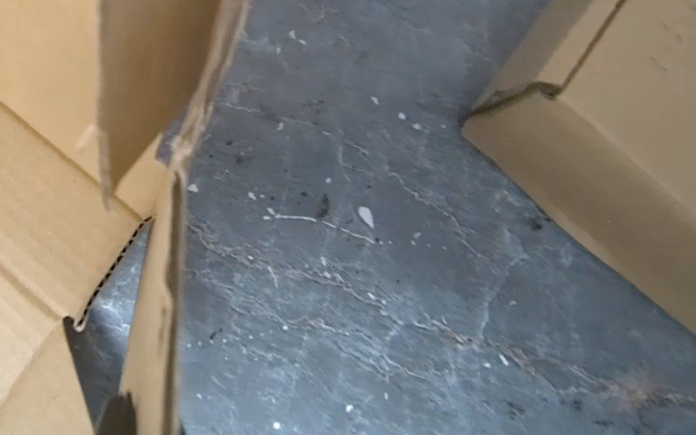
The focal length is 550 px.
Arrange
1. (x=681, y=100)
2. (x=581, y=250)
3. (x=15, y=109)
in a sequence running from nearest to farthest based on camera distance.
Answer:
1. (x=15, y=109)
2. (x=681, y=100)
3. (x=581, y=250)

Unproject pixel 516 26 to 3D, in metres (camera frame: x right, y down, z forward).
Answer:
(0.075, -0.086, 0.293)

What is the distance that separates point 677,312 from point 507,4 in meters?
0.14

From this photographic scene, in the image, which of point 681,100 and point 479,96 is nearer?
point 681,100

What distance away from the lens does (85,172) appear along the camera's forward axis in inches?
9.05

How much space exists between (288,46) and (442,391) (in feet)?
0.50

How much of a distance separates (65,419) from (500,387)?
0.595 ft

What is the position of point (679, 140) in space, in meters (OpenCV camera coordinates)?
(0.108, -0.029, 0.243)

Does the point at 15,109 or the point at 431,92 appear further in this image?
the point at 431,92

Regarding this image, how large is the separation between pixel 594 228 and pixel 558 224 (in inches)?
0.58

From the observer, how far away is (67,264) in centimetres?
22.5

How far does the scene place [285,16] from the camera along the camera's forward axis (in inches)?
10.28

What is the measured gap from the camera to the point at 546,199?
28.1cm

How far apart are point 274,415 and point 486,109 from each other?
15.1 centimetres

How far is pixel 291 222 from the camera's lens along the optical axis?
256 mm

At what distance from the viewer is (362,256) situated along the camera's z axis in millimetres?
264

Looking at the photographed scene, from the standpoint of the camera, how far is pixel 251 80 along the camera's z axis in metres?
0.25

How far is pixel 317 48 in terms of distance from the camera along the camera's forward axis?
264mm

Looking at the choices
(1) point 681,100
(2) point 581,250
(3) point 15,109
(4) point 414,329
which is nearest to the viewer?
(3) point 15,109

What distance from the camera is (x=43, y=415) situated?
0.22 m

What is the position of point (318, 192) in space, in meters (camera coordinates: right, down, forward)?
(-0.014, -0.010, 0.260)

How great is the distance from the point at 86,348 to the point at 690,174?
0.23 metres

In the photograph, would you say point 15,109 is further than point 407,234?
No
